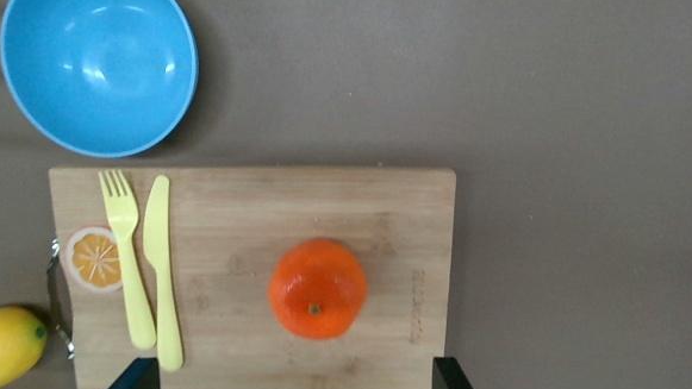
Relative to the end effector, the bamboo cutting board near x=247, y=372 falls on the left.
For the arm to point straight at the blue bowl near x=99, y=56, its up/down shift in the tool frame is 15.0 cm up.
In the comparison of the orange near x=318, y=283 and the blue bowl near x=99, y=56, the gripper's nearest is the orange.
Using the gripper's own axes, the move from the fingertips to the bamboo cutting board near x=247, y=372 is 6.1 cm to the left, 11.9 cm down and 23.4 cm forward.
